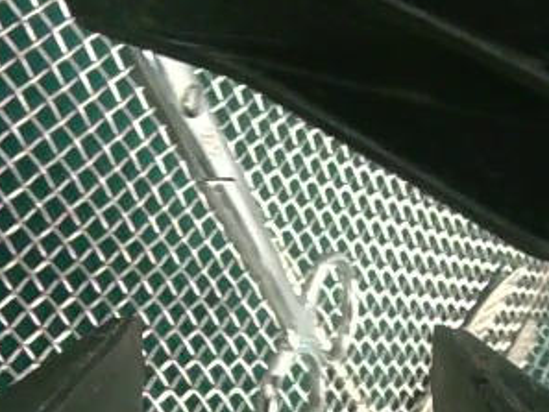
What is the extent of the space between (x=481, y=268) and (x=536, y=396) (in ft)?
0.61

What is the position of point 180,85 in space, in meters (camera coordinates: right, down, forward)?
(-0.022, -0.028, 0.189)

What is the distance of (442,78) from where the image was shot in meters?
0.09

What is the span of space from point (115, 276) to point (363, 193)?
0.09 m

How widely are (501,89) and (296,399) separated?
142 mm

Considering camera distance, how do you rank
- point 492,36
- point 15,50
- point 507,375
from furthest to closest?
1. point 15,50
2. point 507,375
3. point 492,36

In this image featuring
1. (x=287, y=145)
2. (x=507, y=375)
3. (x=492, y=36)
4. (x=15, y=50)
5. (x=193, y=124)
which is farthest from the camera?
(x=287, y=145)

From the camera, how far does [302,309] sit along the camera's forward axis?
21.6cm

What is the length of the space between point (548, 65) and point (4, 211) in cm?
11.4

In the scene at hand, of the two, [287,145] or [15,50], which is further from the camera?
[287,145]

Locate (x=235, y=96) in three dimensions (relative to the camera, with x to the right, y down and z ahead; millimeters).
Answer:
(-9, -27, 201)

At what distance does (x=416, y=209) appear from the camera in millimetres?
254

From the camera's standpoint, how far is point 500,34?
3.27 inches

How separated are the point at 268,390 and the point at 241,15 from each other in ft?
0.43

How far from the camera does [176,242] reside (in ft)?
0.62

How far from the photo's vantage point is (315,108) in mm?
102

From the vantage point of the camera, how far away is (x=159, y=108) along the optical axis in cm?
18.5

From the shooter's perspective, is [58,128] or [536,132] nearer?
[536,132]

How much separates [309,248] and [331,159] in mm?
26

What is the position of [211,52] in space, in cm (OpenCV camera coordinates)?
(-0.8, -2.0, 10.6)

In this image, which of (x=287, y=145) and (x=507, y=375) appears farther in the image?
(x=287, y=145)

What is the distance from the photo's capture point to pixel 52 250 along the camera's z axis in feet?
0.55

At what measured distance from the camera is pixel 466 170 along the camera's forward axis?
9.5cm
